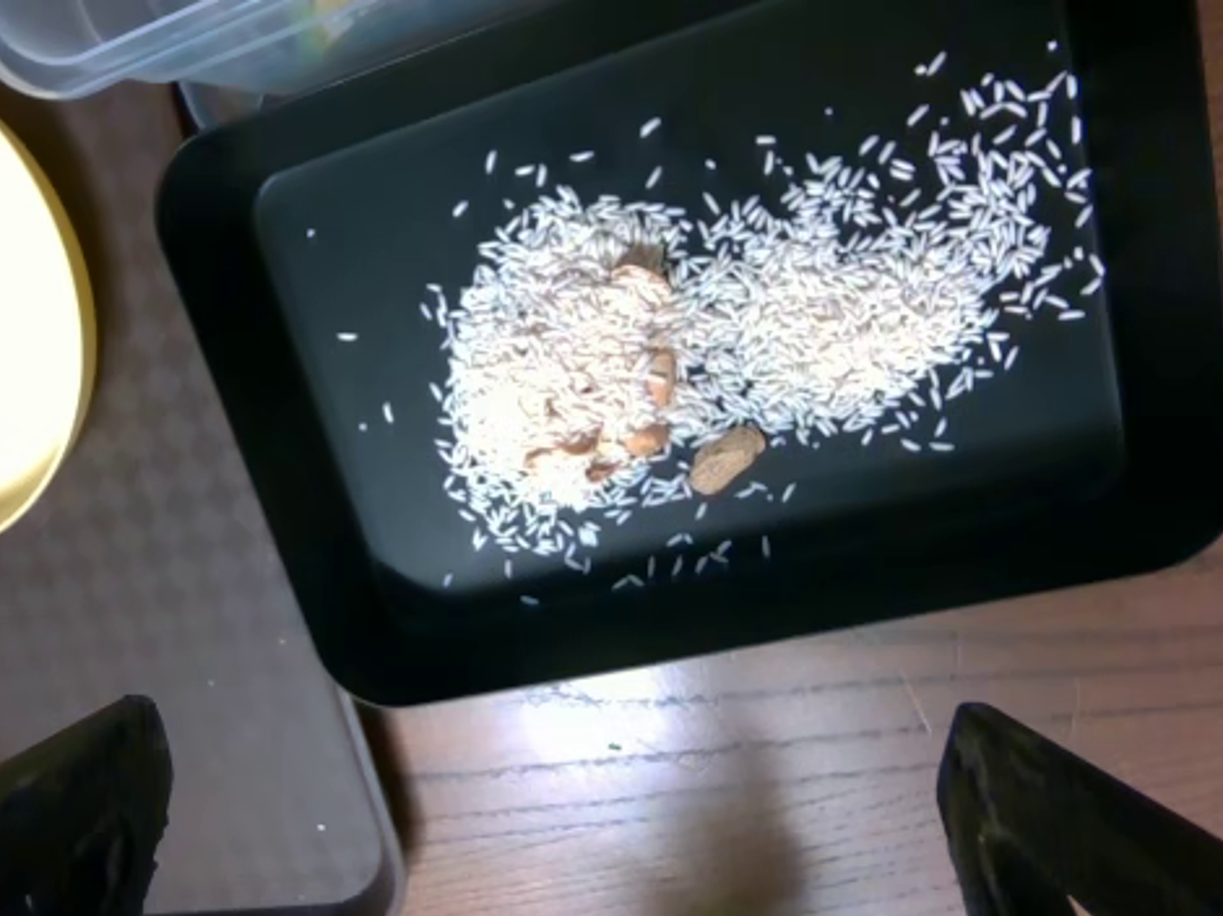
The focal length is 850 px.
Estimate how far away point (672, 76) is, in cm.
24.6
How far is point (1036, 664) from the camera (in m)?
0.28
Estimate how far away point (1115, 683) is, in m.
0.28
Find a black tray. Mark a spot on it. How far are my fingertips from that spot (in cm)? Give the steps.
Where the fingertips would meet: pixel (542, 774), depth ≈ 9.5 cm
Black tray: pixel (1086, 490), depth ≈ 26.0 cm
Forward = object depth - fingertip depth = 26.0 - 9.5 = 16.5 cm
Right of the fingertips ≈ 16.8 cm
Down from the fingertips ≈ -2.7 cm
Total distance = sqrt(forward^2 + right^2 + down^2) = sqrt(16.5^2 + 16.8^2 + (-2.7)^2) = 23.7 cm
